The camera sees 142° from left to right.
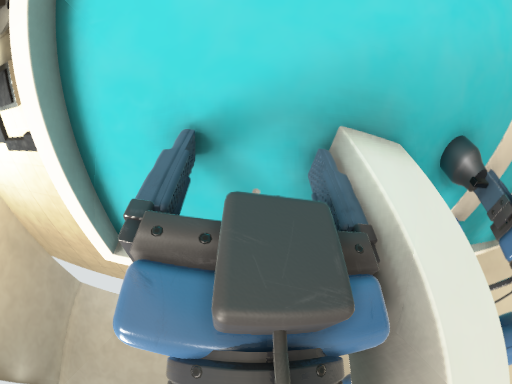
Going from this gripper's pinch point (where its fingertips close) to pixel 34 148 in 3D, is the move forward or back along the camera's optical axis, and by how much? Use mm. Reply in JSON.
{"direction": "forward", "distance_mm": 866}

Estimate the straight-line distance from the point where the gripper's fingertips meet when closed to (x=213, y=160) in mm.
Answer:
37

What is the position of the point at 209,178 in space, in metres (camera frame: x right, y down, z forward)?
(-0.041, -0.012, 0.180)

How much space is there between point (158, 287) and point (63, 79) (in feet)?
0.602

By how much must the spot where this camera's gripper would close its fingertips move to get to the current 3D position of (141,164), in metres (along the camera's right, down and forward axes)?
(-0.104, 0.005, 0.011)

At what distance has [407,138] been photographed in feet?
0.488

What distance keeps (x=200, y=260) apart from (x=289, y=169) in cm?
12.9

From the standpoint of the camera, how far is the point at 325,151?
148 millimetres

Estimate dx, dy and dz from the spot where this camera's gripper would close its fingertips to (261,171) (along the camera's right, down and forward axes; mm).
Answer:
(5, 12, 21)

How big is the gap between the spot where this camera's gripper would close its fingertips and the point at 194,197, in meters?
0.081

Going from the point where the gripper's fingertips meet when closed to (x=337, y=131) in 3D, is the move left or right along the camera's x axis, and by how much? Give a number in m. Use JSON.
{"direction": "right", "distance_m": 0.064}

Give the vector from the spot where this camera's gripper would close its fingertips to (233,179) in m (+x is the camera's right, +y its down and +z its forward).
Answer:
(-0.020, 0.019, 0.026)

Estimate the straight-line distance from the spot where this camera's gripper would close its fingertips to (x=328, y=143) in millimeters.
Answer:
60

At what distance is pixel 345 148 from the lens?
13.5 cm

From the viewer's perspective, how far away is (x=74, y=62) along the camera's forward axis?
91 mm

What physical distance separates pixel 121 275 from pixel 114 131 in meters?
3.953

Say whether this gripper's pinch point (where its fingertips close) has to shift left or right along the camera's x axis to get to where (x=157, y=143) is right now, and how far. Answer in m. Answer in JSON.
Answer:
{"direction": "left", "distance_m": 0.080}

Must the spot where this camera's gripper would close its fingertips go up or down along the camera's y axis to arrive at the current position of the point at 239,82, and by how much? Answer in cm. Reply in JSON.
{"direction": "up", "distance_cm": 4.2}

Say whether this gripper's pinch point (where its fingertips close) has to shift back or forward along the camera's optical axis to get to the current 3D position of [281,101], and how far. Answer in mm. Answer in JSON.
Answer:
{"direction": "back", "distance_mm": 23}

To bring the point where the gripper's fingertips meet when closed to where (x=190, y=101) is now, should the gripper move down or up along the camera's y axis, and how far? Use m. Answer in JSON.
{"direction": "up", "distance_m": 0.034}
